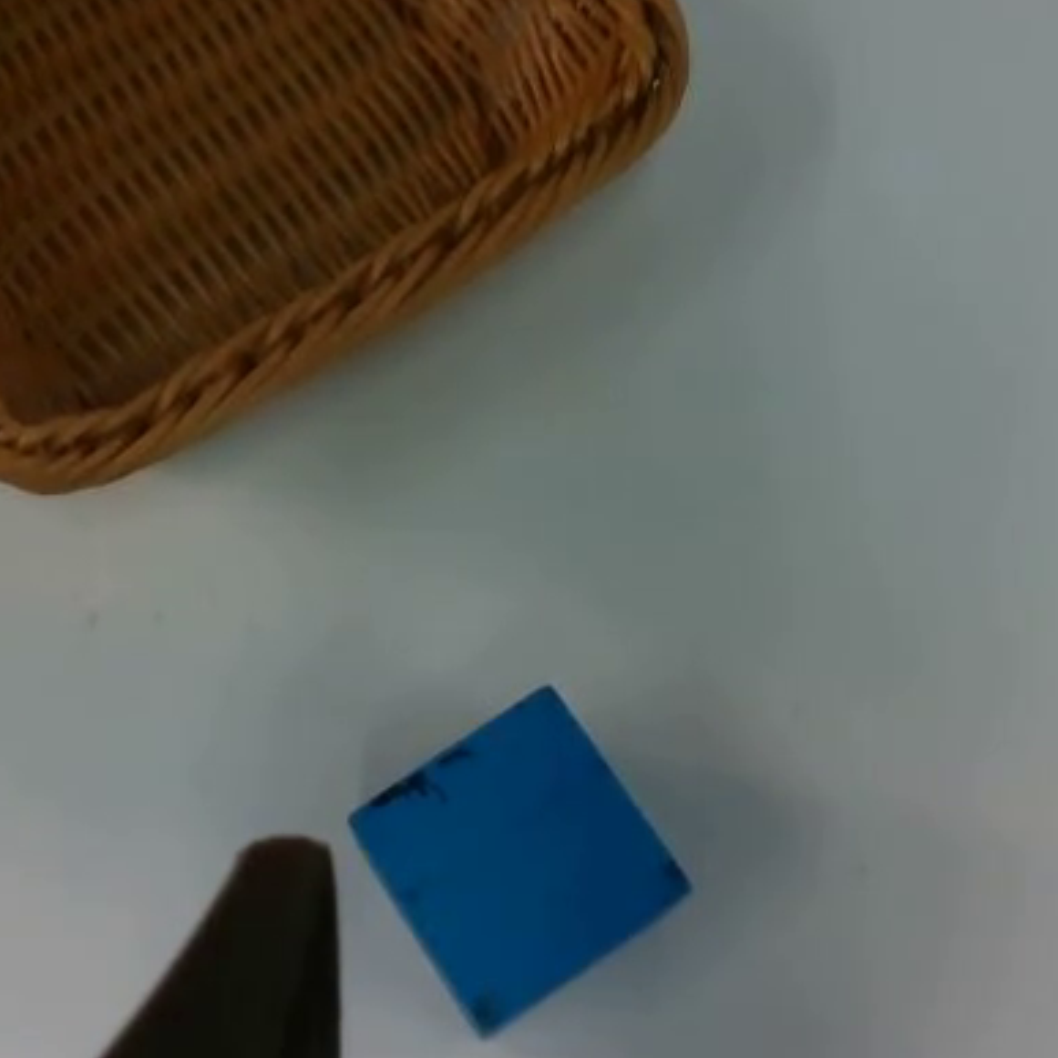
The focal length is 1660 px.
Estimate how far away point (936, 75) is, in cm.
44.0
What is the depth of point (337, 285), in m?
0.354
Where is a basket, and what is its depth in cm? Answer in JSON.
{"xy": [252, 66], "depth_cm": 43.4}
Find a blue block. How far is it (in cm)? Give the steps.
Location: (512, 851)
Edges: (446, 750), (590, 966)
Size in the image = sqrt((590 - 446)**2 + (966 - 750)**2) = 260 px
Actual size ~ 5.0 cm
Depth = focal length * actual size / size in the image = 1660 * 5.0 / 260 = 31.9 cm
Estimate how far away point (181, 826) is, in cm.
38.1
